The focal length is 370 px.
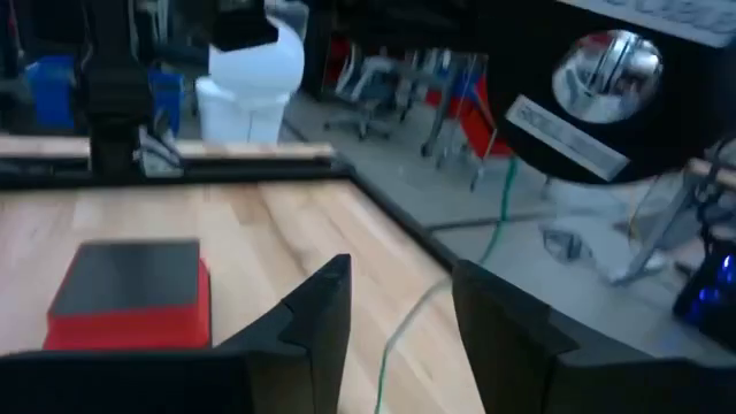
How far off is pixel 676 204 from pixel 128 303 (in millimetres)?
2631

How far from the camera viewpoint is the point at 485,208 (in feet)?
8.991

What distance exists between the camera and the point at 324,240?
0.497m

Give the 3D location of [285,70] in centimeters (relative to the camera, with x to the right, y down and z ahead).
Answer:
(-39.8, -65.3, 175.0)

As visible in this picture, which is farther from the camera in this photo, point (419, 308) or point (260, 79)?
point (260, 79)

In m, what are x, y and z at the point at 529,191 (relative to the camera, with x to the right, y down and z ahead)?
(1.424, -0.157, 3.306)

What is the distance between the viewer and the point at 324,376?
70 millimetres

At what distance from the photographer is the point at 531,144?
0.413 feet

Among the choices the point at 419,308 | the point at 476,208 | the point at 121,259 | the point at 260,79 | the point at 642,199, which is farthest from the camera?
the point at 642,199

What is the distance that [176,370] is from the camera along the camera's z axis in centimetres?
3.4

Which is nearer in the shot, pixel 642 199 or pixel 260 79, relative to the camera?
pixel 260 79

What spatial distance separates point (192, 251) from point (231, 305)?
6.7cm

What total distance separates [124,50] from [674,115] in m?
0.536

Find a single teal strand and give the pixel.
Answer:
(396,332)

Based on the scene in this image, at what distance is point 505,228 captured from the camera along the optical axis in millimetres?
2511

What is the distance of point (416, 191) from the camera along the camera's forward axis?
2756 millimetres

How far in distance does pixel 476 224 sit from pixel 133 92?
225.4cm

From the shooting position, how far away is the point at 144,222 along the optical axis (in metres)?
0.448
